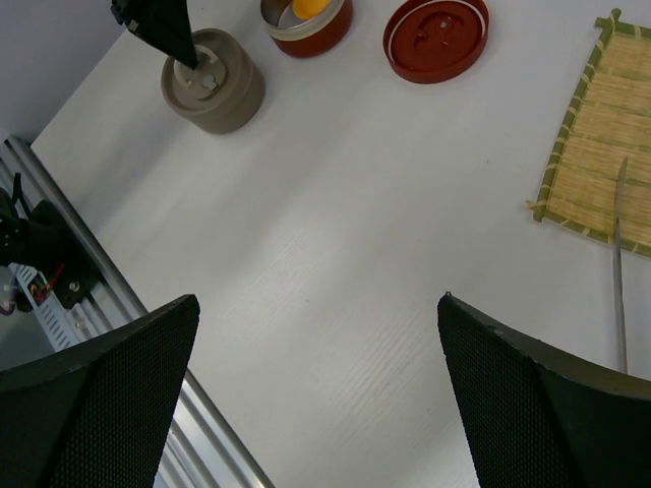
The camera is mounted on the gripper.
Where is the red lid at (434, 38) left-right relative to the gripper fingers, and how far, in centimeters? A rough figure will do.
13 centimeters right, roughly.
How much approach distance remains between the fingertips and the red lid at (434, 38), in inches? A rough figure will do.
16 inches more.
